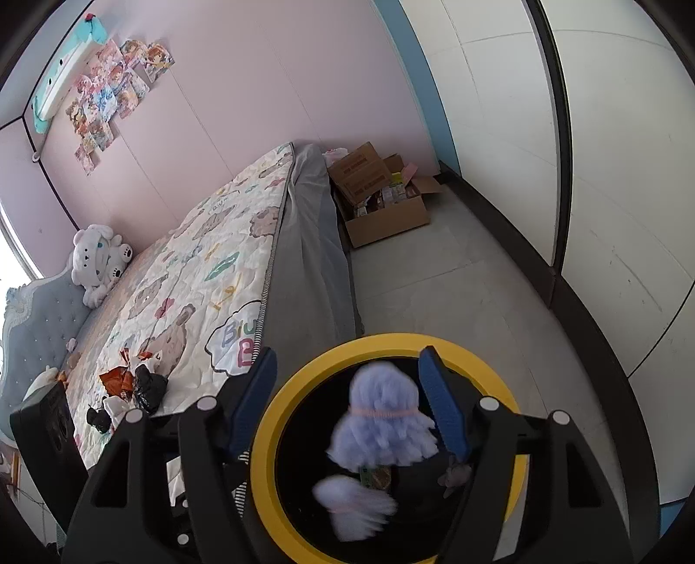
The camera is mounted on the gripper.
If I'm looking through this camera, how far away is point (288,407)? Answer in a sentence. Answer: The camera is separated from point (288,407) by 27.7 cm.
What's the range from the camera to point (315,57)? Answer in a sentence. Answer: Measured from the camera, point (315,57) is 105.4 cm away.
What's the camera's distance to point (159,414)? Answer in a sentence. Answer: Point (159,414) has a depth from the camera of 29.3 cm.
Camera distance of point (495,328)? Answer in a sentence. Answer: The camera is separated from point (495,328) by 79.2 cm.
